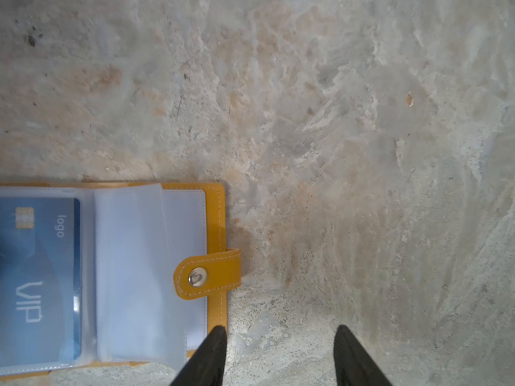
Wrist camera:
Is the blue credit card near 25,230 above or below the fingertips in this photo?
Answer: Above.
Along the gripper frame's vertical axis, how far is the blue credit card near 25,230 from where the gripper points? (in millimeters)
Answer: Up 25mm.
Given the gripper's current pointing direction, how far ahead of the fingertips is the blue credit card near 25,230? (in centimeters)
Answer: 4.5cm.
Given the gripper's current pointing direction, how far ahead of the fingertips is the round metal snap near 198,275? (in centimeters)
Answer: 3.2cm.
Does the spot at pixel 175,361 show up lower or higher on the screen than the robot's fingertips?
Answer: Lower.
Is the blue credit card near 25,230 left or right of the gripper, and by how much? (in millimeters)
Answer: Left 137mm.
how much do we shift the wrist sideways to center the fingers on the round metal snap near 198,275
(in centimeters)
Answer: Left 4.0cm.
